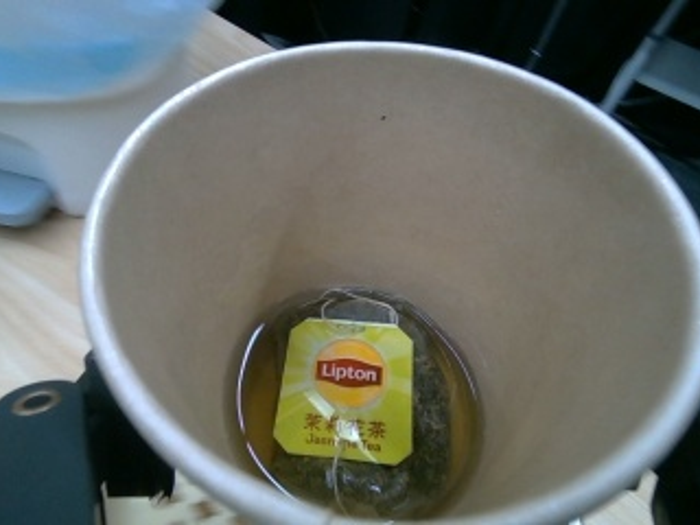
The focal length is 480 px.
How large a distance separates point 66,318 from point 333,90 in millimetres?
262

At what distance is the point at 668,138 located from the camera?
6.034 feet

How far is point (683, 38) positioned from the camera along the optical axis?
160.6 cm

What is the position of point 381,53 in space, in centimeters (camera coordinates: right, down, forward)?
(0.6, -4.2, 9.5)

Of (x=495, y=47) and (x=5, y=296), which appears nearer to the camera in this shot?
(x=5, y=296)

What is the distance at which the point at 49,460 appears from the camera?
0.176 ft

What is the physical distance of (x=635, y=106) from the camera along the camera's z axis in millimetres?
1838

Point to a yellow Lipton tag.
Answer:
(346, 388)

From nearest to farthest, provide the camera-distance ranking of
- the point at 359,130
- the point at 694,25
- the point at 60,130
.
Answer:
the point at 359,130, the point at 60,130, the point at 694,25

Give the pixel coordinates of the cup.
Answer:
[399,263]

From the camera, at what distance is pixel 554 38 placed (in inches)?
71.98

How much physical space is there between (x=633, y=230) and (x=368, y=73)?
0.184ft

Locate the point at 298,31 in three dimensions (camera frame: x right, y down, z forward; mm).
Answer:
(-178, -790, 1612)

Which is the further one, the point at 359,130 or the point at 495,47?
the point at 495,47

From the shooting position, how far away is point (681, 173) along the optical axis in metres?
1.743

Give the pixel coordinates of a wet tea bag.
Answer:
[355,460]

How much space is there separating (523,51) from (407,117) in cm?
218.4

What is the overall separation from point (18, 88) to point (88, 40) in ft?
0.151

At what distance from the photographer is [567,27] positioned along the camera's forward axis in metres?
1.790

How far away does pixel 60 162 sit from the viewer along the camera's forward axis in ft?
0.966
